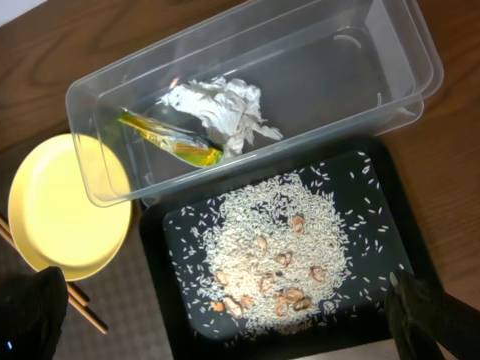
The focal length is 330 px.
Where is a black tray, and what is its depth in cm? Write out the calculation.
Location: (357, 325)
Edges: (158, 297), (415, 224)
Span in the image = sqrt((415 - 158)**2 + (297 - 224)**2) = 267 px
Physical span ~ 28.6 cm
Depth = focal length * physical span / span in the image = 330 * 28.6 / 267 = 35.3 cm
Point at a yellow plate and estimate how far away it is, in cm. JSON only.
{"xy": [68, 231], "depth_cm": 42.8}
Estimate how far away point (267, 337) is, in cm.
35.2
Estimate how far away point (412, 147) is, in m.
0.332
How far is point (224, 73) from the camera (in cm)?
38.5
